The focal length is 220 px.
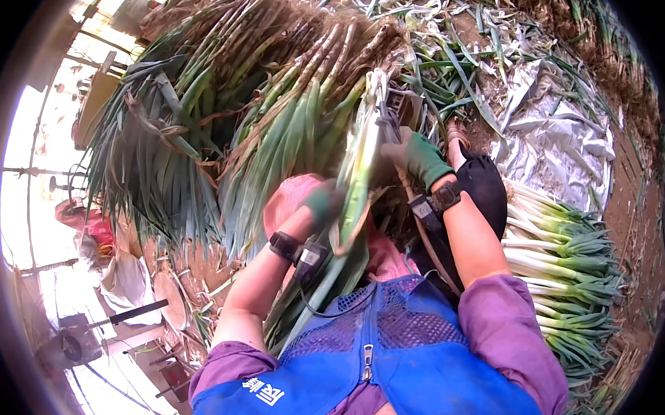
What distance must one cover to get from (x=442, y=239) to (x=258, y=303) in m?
0.34

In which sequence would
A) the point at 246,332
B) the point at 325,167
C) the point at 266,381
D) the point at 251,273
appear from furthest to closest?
the point at 325,167, the point at 251,273, the point at 246,332, the point at 266,381

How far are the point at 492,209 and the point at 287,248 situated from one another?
359mm

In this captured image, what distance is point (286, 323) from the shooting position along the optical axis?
38.8 cm

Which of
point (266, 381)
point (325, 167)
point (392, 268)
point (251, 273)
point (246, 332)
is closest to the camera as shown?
point (266, 381)

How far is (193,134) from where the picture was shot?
525 mm

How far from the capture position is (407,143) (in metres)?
0.38

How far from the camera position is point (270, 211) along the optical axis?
0.54 m

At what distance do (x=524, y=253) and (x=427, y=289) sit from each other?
1.799ft

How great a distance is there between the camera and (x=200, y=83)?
0.47 metres

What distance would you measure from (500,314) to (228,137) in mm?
773

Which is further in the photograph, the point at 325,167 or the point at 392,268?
the point at 325,167

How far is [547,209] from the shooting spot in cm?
57.8

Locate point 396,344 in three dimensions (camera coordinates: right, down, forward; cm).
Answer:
(7.1, 15.4, 20.9)

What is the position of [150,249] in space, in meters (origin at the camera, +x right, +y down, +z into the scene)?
(-1.350, 0.299, 1.215)

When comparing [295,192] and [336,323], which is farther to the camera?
[295,192]

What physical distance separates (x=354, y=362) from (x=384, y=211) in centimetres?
62.9

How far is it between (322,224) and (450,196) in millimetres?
223

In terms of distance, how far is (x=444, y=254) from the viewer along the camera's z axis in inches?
14.06

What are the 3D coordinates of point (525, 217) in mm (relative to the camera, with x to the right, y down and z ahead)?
(686, 29, 571)

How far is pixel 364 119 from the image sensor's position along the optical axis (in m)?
0.51

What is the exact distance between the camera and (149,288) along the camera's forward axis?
1209 millimetres

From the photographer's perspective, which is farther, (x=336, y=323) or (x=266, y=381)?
(x=336, y=323)
